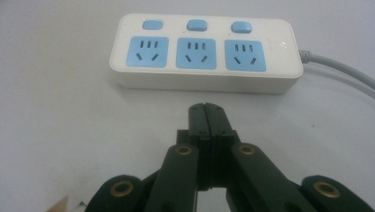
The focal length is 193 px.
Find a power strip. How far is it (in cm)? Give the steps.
Position in the image: (205, 53)
Opposite edges: (113, 50), (299, 56)
Size in pixels = √((299 − 113)² + (56 − 50)²) = 186 px
Physical size ≈ 16.4 cm
Distance = focal length × physical size ÷ size in pixels = 193 × 16.4 ÷ 186 = 17.0 cm
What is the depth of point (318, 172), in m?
0.156
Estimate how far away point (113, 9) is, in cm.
23.0
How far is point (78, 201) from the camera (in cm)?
14.3
